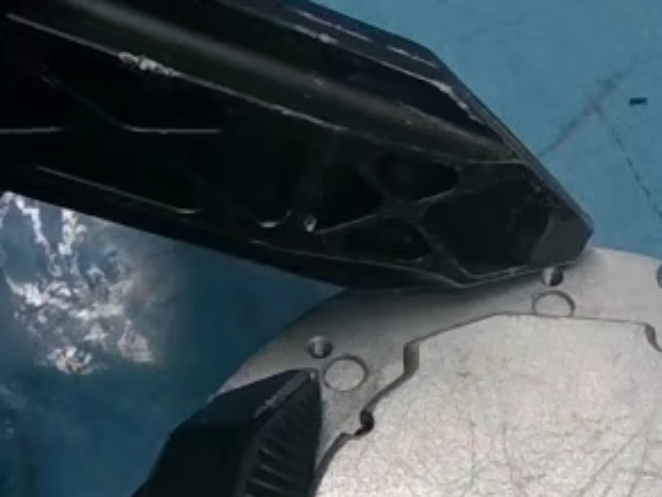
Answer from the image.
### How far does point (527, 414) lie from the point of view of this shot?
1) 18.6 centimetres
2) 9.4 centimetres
2

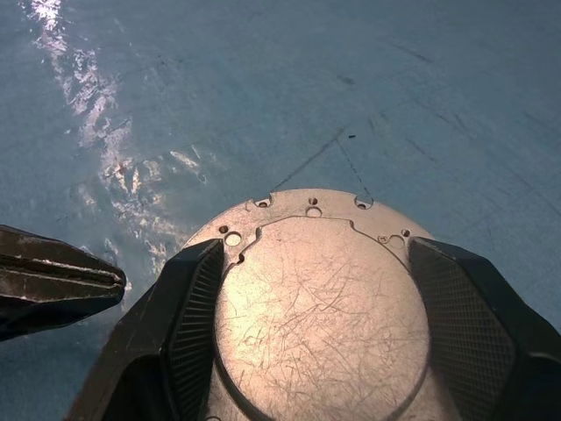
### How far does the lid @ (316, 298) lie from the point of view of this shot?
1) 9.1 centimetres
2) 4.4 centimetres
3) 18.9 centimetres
1

